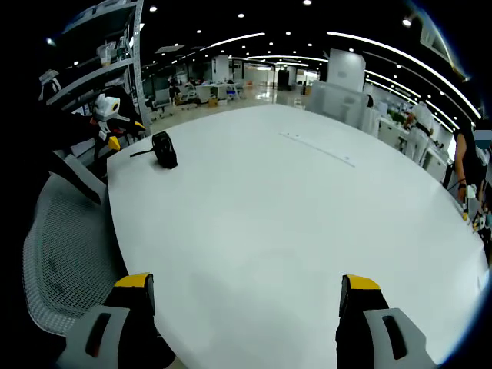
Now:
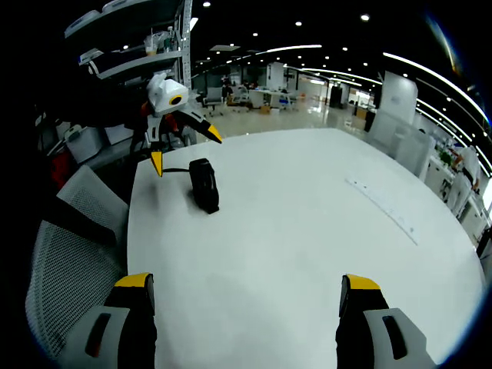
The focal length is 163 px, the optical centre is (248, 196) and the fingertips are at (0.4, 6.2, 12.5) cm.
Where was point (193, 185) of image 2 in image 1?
[157, 156]
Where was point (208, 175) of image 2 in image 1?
[167, 140]
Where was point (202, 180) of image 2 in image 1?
[163, 144]
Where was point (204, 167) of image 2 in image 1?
[163, 136]
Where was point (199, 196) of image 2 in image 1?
[162, 159]
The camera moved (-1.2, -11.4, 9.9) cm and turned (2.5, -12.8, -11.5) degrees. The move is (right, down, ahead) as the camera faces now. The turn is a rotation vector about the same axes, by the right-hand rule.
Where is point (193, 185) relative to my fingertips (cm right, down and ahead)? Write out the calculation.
Same point in image 1: (157, 156)
Lens distortion: too large to triangulate
Depth ≈ 33.3 cm
Right of the camera ≈ -11.8 cm
Down from the camera ≈ -2.4 cm
From the fingertips = (right, down, depth) − fingertips = (-11.8, -2.4, 33.3) − (0.4, 6.2, 12.5) = (-12.2, -8.6, 20.8) cm
Would the fingertips close on that exact spot? no
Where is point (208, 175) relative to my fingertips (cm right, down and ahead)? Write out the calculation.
Same point in image 1: (167, 140)
Lens distortion: too large to triangulate
Depth ≈ 31.5 cm
Right of the camera ≈ -7.9 cm
Down from the camera ≈ -4.2 cm
From the fingertips = (right, down, depth) − fingertips = (-7.9, -4.2, 31.5) − (0.4, 6.2, 12.5) = (-8.3, -10.4, 19.0) cm
Would the fingertips close on that exact spot? no
